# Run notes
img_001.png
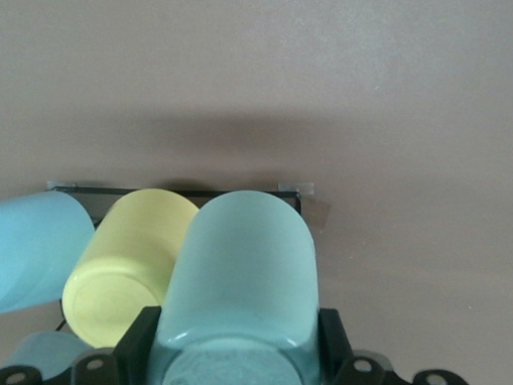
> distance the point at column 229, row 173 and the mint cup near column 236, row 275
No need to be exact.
21 cm
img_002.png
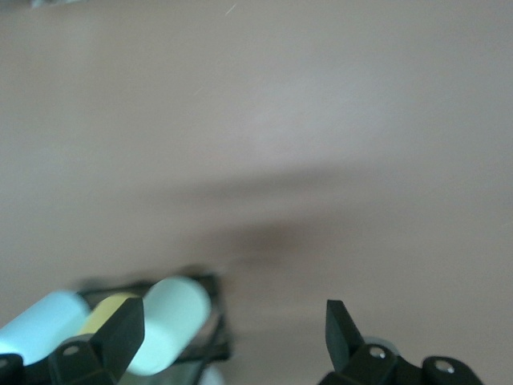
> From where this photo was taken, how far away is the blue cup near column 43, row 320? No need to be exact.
36 cm
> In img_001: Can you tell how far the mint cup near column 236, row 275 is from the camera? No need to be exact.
14 cm
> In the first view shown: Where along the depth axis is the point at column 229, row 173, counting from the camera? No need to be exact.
34 cm
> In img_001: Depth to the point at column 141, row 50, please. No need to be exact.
31 cm
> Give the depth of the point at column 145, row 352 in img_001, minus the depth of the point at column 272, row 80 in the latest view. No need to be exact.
-27 cm
